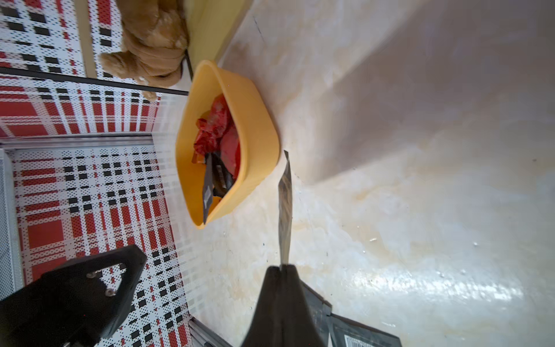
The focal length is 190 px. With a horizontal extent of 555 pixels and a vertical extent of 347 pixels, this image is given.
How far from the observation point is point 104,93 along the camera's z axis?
0.605 meters

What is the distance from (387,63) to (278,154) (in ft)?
0.463

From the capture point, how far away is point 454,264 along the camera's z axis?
13.7 centimetres

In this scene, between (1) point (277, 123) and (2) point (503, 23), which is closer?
(2) point (503, 23)

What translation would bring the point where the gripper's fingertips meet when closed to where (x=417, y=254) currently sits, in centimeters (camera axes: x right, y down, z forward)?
(10.9, 1.0, 5.7)

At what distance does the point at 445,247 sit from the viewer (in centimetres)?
13.9

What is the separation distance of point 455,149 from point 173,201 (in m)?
0.781

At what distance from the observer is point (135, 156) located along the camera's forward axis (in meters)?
0.850

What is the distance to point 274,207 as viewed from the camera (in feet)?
0.907

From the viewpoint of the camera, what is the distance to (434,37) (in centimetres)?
13.1

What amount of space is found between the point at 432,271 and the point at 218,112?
27.4 centimetres

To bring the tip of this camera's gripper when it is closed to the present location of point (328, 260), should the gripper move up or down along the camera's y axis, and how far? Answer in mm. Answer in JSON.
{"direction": "down", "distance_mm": 42}

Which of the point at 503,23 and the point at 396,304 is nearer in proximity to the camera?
the point at 503,23

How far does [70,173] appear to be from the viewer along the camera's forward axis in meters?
0.710

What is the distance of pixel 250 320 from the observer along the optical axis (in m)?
0.366

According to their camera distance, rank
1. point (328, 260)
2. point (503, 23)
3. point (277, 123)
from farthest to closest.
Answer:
point (277, 123) > point (328, 260) > point (503, 23)

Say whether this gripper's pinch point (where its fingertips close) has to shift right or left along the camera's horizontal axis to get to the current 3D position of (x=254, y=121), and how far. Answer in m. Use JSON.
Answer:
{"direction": "left", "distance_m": 0.028}

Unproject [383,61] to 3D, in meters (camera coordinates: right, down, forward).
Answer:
(0.084, -0.082, 0.155)

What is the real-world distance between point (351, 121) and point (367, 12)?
82 millimetres

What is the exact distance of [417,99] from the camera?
0.464 ft

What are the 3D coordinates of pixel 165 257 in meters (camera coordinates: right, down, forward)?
(-0.471, 0.333, 0.808)

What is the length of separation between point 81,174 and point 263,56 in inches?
34.37

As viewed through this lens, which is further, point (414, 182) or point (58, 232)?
point (58, 232)

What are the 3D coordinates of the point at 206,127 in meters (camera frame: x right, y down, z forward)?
(-0.109, -0.063, 0.295)

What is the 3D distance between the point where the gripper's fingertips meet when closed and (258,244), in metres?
0.234

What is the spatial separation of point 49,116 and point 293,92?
831mm

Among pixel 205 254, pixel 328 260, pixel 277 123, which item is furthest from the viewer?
pixel 205 254
